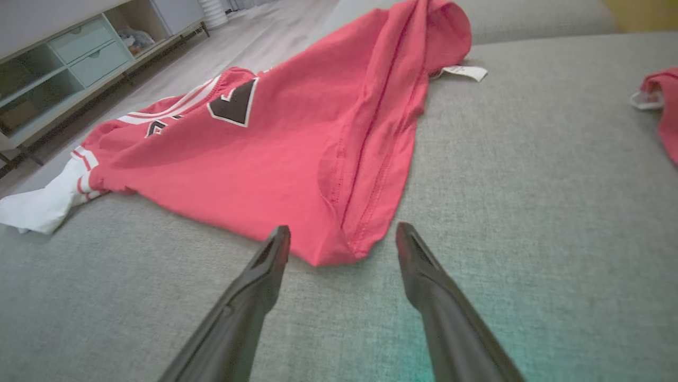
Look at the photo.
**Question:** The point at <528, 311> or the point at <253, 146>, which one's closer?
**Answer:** The closer one is the point at <528, 311>.

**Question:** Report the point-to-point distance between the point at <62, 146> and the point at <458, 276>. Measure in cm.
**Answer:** roughly 225.6 centimeters

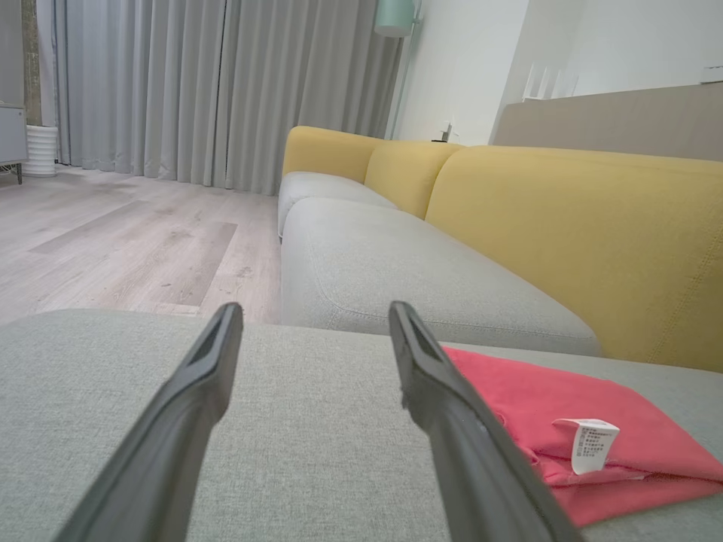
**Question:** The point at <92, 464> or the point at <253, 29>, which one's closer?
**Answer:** The closer one is the point at <92, 464>.

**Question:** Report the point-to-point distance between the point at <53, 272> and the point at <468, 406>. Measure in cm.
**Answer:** roughly 152.0 centimeters

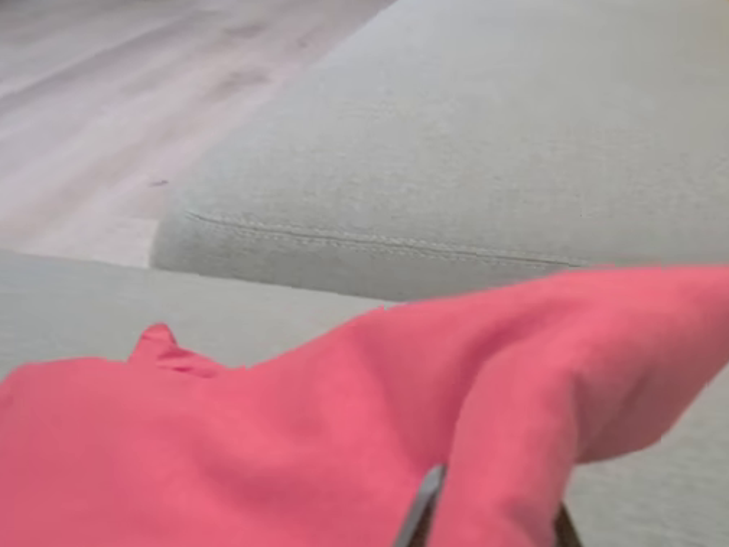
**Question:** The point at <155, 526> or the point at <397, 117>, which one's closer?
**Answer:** The closer one is the point at <155, 526>.

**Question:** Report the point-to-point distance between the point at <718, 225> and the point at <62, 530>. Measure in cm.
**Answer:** roughly 43.9 centimeters

